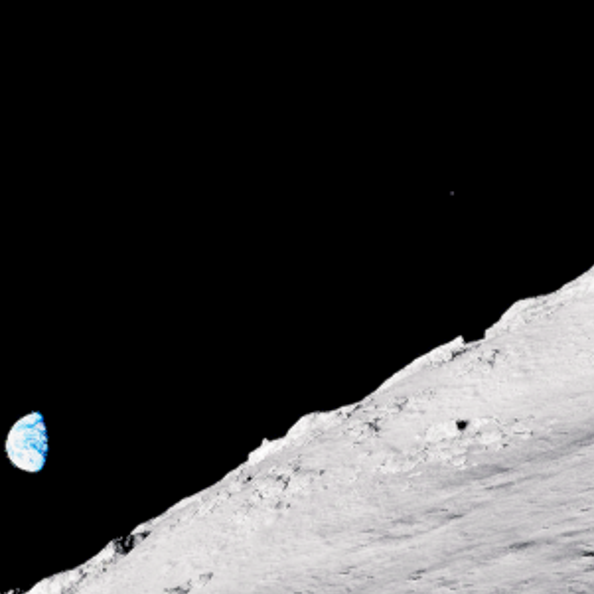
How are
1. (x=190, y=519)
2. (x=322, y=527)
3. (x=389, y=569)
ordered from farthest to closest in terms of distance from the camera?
1. (x=190, y=519)
2. (x=322, y=527)
3. (x=389, y=569)

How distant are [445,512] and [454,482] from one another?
5.18 metres

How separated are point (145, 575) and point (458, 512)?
28.5m

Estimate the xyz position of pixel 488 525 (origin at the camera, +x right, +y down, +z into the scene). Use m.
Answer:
(7.98, 9.58, 24.41)

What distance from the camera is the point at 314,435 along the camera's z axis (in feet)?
191

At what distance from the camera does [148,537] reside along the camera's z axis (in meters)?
58.0

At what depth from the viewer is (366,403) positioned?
62130 mm

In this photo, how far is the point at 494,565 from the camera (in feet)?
65.3

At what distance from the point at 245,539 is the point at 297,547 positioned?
6654mm

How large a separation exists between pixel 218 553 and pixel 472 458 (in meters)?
19.0

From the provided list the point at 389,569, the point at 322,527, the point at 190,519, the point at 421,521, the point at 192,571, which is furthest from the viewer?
the point at 190,519

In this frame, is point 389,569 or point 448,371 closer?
point 389,569

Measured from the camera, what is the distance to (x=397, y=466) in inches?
1621

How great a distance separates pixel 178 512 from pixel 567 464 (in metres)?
44.7

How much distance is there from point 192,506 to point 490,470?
34.6 metres

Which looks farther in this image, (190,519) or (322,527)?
(190,519)

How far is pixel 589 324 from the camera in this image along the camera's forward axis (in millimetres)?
52990

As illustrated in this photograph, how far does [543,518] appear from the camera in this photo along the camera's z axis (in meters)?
22.2

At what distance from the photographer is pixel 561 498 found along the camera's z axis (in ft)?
76.7

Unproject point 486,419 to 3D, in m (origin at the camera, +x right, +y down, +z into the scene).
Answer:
(13.58, 8.91, 43.08)

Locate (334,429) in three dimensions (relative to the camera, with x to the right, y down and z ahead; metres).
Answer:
(3.64, 12.66, 57.45)

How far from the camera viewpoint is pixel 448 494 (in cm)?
3363
